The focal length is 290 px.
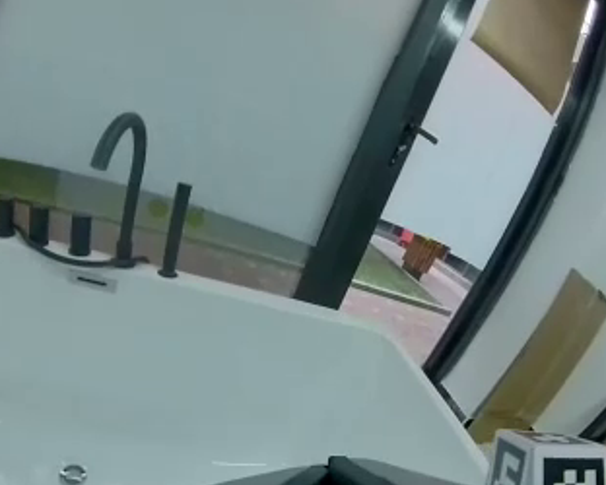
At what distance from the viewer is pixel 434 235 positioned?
118.6 centimetres

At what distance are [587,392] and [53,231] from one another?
264.8 centimetres

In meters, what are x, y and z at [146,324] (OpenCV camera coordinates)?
(-0.322, 0.154, 0.546)

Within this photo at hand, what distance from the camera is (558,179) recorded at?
1156 mm

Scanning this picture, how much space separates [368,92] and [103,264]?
94.1 cm

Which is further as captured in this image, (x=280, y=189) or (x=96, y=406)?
(x=280, y=189)

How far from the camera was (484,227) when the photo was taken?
3.993 feet

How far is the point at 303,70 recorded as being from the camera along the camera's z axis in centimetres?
94.3

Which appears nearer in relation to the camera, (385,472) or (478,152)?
(385,472)

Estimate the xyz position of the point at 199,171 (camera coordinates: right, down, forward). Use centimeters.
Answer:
(-34.1, -24.3, 97.8)

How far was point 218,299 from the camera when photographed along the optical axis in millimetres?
579

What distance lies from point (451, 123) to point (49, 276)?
1.302m

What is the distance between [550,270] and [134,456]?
5.534 feet

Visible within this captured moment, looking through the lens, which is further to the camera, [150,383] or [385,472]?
[150,383]

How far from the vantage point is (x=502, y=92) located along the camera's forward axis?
1.048 m

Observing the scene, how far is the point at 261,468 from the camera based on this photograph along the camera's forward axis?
23.28 inches

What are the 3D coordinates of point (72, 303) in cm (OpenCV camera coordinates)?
(-46.7, 9.8, 50.6)

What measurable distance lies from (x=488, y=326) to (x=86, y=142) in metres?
1.843

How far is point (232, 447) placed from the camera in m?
0.596

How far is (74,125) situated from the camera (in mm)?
848

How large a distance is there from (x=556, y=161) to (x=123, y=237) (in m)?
1.688

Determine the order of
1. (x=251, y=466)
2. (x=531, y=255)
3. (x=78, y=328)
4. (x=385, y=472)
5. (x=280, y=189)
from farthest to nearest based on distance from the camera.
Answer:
(x=531, y=255) → (x=280, y=189) → (x=251, y=466) → (x=78, y=328) → (x=385, y=472)

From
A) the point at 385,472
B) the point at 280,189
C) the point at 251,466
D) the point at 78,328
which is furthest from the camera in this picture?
the point at 280,189
